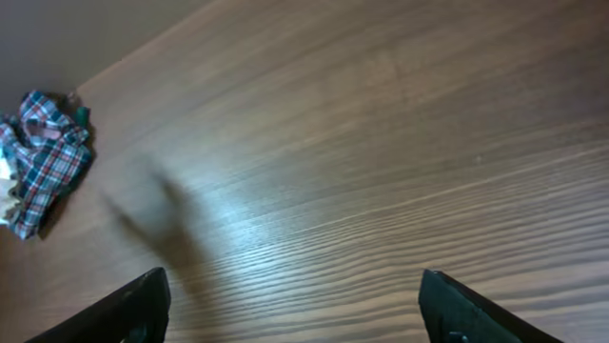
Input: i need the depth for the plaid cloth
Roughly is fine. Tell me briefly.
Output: 623 mm.
